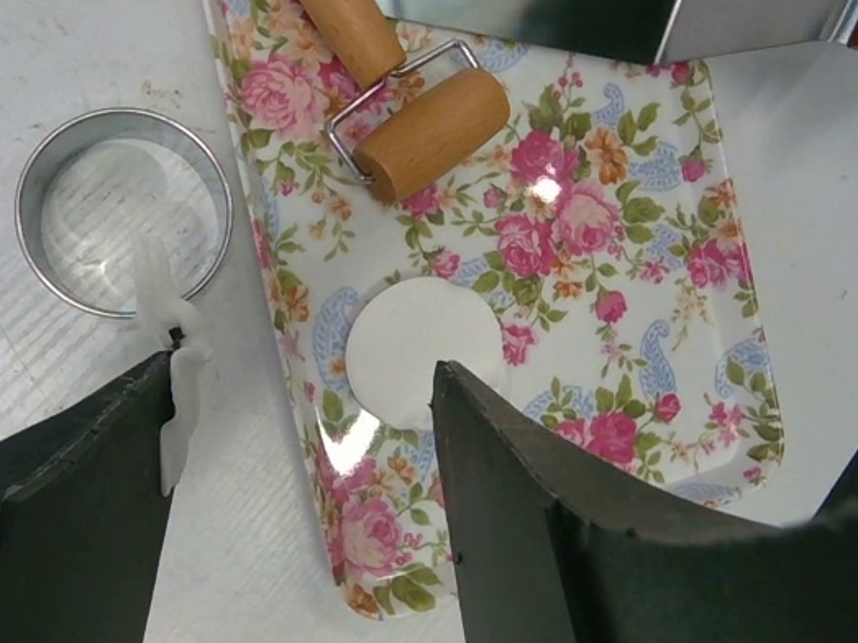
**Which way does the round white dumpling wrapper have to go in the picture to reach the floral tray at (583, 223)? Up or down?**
Up.

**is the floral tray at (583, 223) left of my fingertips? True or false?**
False.

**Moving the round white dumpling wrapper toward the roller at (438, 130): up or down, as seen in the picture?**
Up.

